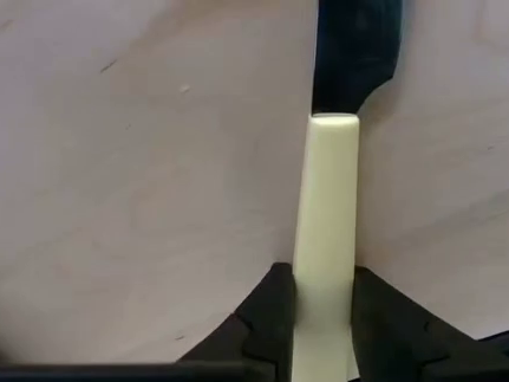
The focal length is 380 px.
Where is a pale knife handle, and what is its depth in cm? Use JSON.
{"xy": [324, 237], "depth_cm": 8.8}
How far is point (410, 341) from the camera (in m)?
0.063
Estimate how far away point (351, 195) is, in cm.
8.6
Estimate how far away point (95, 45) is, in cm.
7.4
